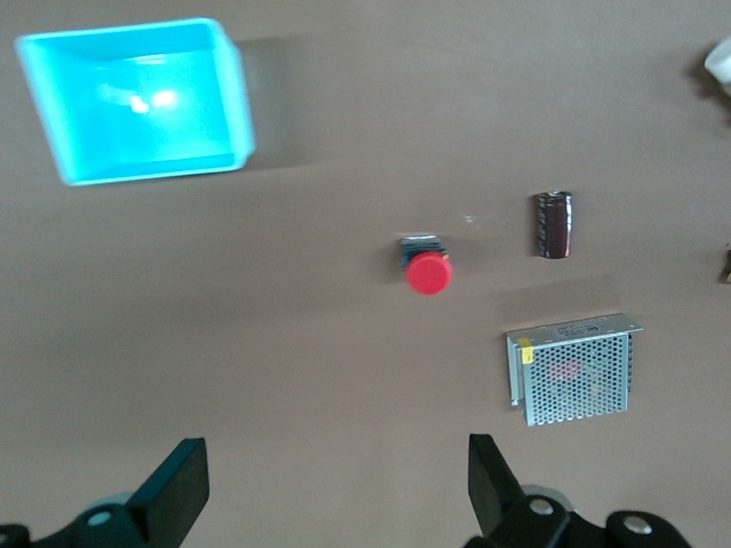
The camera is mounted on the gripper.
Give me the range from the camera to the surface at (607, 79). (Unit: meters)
approx. 0.395 m
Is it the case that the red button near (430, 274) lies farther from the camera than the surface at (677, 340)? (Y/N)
N
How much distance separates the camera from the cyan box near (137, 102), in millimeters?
approx. 399 mm
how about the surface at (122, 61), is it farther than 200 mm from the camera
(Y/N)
Y
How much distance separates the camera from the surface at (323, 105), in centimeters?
approx. 40.1 cm
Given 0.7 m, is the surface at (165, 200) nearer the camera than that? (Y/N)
Y
